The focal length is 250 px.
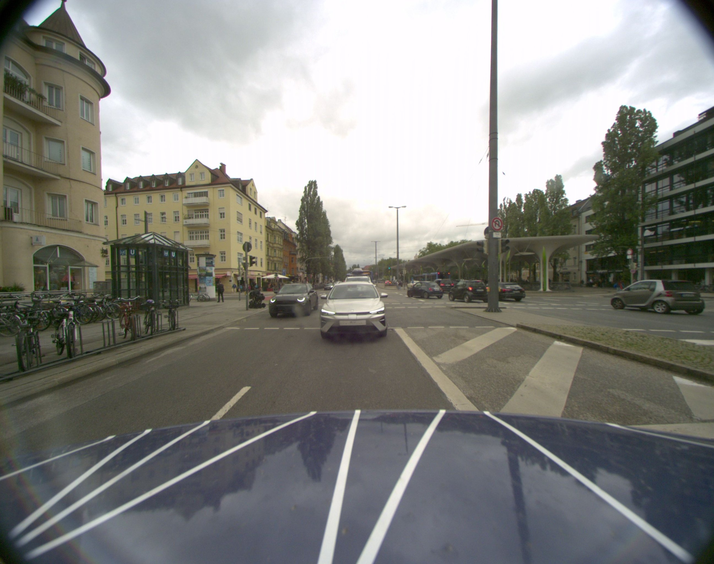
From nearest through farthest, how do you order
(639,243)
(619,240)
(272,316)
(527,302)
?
(272,316)
(527,302)
(619,240)
(639,243)

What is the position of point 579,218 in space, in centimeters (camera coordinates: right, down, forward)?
(4989, -1488, 5668)

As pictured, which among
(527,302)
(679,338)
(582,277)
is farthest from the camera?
(582,277)

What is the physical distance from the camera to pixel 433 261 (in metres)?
66.9

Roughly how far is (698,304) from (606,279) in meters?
50.4

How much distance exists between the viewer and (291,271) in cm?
7758

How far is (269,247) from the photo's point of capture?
5888cm

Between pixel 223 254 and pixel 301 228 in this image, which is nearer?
pixel 223 254

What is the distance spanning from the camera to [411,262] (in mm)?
69507

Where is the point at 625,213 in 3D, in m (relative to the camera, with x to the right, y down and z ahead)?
(47.34, -12.61, 44.43)

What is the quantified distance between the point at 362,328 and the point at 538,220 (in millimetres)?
76062

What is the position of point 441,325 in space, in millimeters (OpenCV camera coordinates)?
(2955, 1445, 8869)

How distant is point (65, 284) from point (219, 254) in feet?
77.5

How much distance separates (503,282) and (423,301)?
29.7 meters

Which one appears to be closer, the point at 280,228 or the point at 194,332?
the point at 194,332

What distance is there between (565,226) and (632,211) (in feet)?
55.4

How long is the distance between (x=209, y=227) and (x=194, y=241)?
334cm

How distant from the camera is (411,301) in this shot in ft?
63.0

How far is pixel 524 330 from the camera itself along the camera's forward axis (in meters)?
7.05

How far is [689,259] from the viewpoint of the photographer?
1519 inches

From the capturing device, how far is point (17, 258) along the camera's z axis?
14.7 m

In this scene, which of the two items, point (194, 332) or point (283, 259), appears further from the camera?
point (283, 259)

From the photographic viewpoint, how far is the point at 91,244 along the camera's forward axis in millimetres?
18676
